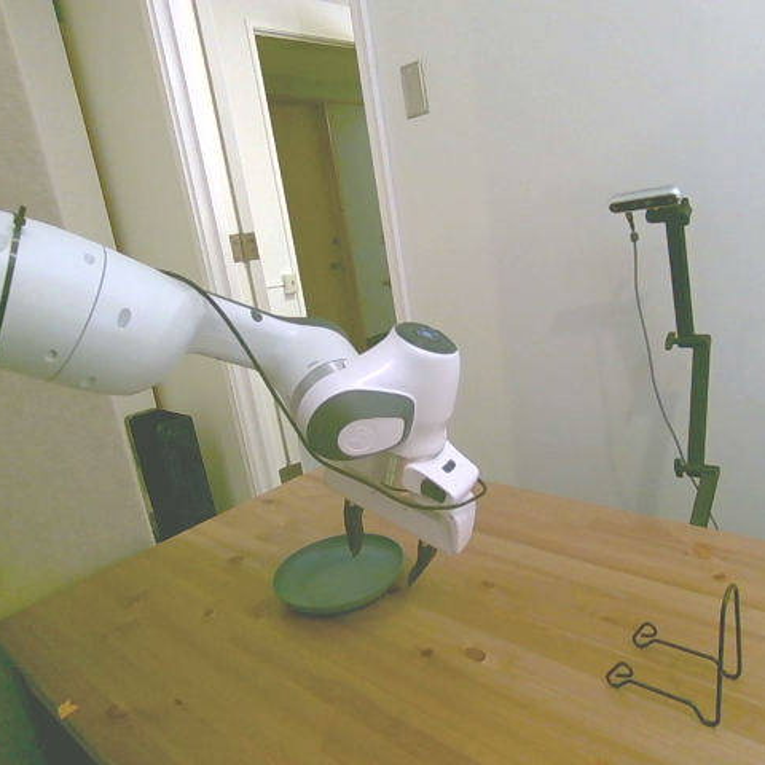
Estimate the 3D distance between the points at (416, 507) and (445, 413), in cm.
13.5
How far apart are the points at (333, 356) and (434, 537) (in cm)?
25.1
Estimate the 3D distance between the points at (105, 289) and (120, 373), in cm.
6.2
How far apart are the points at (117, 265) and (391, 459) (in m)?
0.34
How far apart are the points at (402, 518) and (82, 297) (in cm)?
43.8
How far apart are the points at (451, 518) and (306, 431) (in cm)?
20.1
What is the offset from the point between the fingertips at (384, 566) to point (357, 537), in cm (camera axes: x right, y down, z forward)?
-3.4, -4.1, -1.3
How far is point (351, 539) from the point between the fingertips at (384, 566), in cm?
5.7
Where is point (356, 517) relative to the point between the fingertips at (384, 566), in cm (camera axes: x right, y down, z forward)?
-3.4, -7.1, -2.8
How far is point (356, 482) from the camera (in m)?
0.77
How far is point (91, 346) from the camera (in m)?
0.44
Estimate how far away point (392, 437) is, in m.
0.63
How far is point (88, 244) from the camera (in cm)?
44.8
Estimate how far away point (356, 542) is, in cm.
82.0
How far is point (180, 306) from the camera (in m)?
0.49
